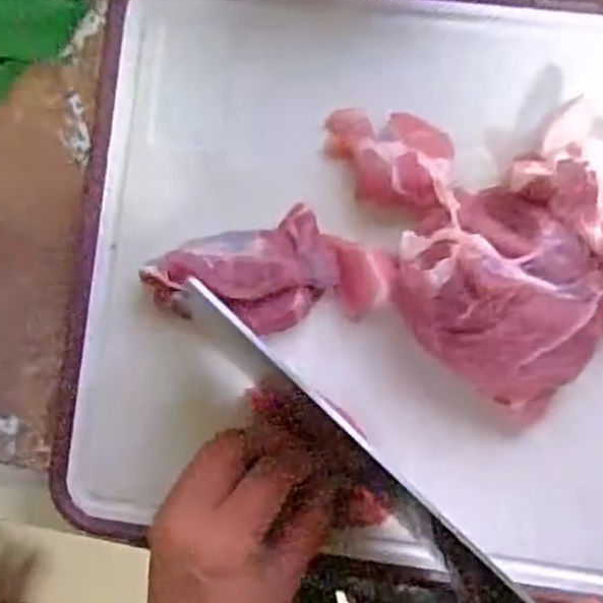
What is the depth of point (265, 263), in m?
0.36
